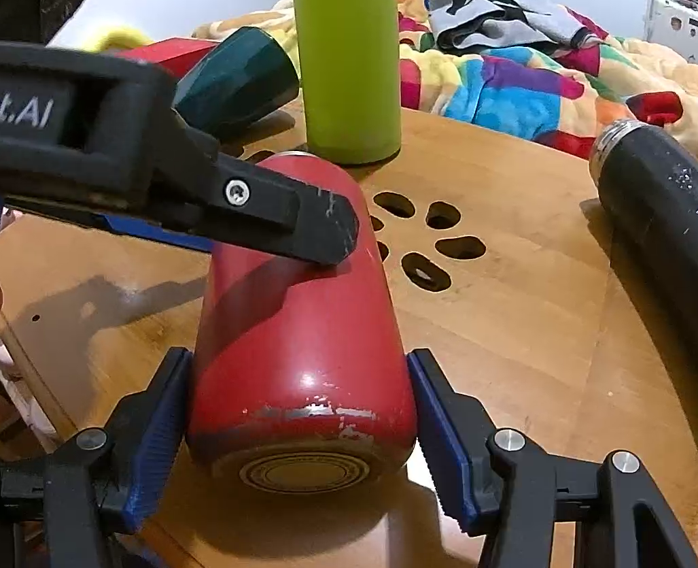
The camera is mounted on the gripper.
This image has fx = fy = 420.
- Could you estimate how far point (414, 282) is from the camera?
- About 0.196 m.
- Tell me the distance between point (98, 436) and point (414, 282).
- About 0.152 m.
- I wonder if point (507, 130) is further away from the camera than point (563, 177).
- Yes.
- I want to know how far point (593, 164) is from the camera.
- About 0.213 m.
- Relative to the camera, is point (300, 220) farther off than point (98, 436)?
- Yes.
